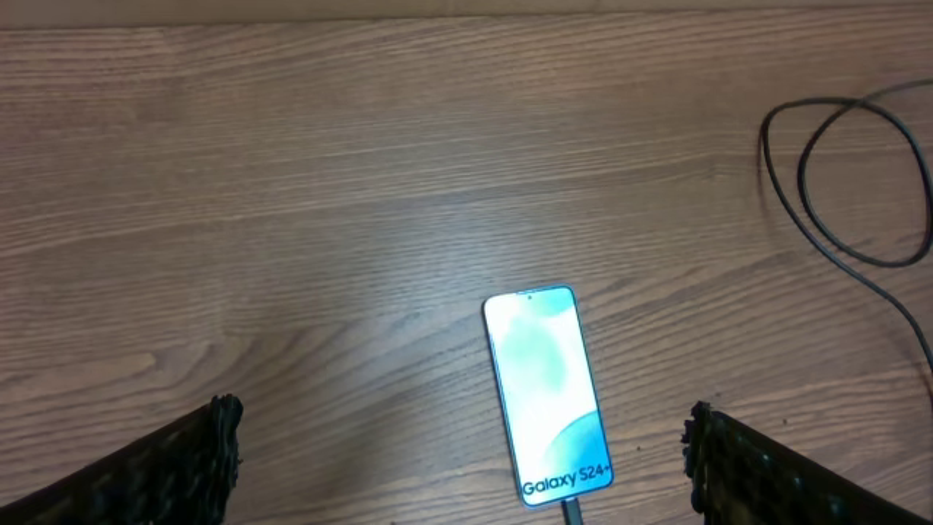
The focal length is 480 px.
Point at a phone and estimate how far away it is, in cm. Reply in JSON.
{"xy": [561, 460], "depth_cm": 35.5}
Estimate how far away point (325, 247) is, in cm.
36.2
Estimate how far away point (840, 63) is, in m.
0.497
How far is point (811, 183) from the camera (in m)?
0.459
